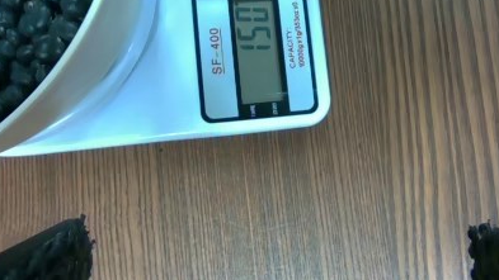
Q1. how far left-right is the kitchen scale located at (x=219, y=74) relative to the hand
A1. 3 cm to the left or so.

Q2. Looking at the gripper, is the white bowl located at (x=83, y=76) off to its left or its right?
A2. Left, no doubt.

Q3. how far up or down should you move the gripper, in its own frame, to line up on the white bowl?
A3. You need 2 cm up.

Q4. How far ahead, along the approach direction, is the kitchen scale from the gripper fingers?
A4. Looks like 11 cm.

